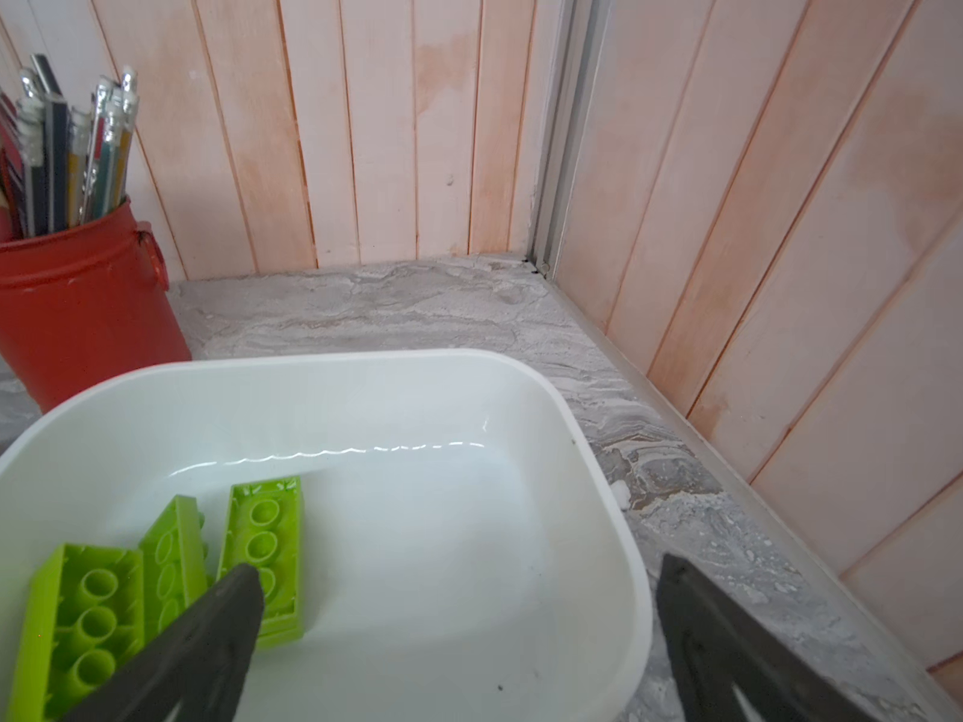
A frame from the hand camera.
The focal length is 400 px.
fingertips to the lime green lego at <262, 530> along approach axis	7cm
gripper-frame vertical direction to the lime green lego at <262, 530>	down
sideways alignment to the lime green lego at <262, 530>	9cm to the left
